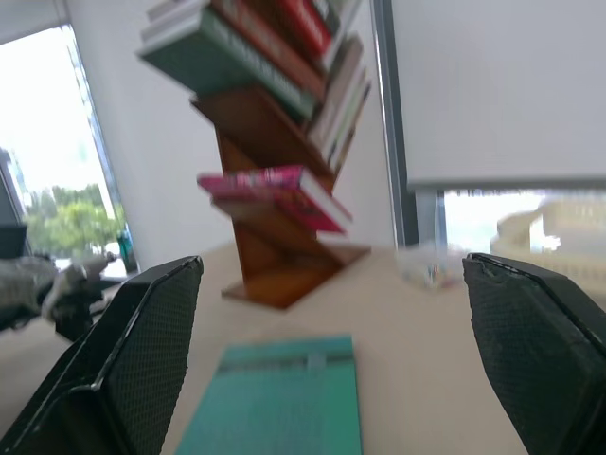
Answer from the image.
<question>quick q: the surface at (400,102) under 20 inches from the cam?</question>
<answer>no</answer>
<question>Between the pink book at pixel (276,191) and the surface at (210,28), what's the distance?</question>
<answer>The pink book at pixel (276,191) and the surface at (210,28) are 8.7 inches apart.</answer>
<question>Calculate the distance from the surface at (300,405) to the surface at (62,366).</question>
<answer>The Euclidean distance from the surface at (300,405) to the surface at (62,366) measures 13.5 inches.</answer>
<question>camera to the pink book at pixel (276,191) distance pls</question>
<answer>From the viewpoint of this photo, the pink book at pixel (276,191) is 21.2 inches away.</answer>
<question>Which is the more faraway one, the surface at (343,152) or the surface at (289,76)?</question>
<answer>Of the surface at (343,152) and the surface at (289,76), the camera is farther from the surface at (343,152).</answer>
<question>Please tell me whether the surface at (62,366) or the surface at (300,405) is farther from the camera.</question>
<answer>Between the surface at (62,366) and the surface at (300,405), the object deeper in the scene is the surface at (300,405).</answer>
